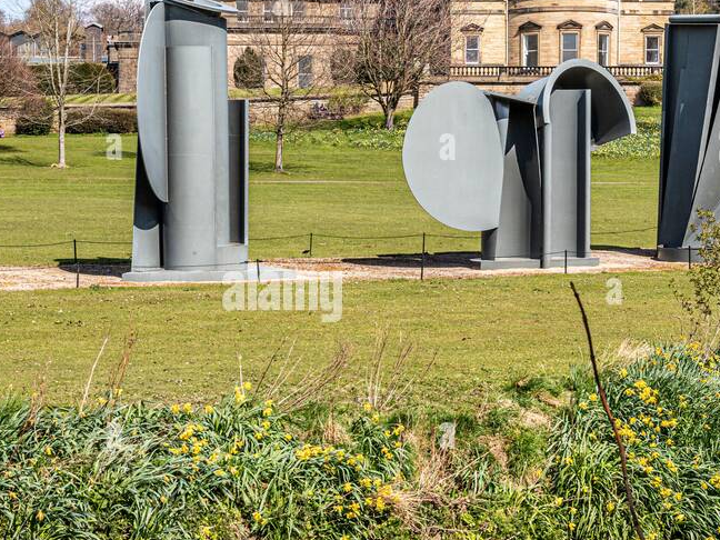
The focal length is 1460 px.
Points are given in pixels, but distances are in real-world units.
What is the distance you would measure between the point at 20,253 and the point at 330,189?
16724 mm

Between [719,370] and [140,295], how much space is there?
8871 mm

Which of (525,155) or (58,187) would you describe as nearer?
(525,155)

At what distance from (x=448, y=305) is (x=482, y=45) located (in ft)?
197

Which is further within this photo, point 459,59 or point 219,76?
point 459,59

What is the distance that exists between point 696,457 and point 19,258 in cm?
1536

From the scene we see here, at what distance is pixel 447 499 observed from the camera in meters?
10.5

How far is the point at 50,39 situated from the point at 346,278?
35007 mm

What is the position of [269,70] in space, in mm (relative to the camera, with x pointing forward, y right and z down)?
(55159, -3402, -7454)

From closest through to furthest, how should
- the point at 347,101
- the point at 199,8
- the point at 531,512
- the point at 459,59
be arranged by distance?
the point at 531,512 < the point at 199,8 < the point at 347,101 < the point at 459,59

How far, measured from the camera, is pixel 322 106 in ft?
215

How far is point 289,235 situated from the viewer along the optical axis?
95.3 feet

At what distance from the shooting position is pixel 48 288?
65.6 ft

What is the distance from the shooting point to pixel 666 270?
23855mm

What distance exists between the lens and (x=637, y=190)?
41.1 meters

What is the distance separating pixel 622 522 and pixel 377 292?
32.2ft

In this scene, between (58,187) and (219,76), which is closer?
(219,76)

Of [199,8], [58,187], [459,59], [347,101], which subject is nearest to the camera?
[199,8]

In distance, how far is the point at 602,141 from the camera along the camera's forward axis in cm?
2495

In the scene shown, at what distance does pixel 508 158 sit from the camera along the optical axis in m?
23.8

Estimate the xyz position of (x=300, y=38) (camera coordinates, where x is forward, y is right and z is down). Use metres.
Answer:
(63.82, -2.59, -9.99)

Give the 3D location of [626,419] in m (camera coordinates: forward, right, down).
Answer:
(11.63, 2.09, 1.18)

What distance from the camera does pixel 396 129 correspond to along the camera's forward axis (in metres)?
59.1
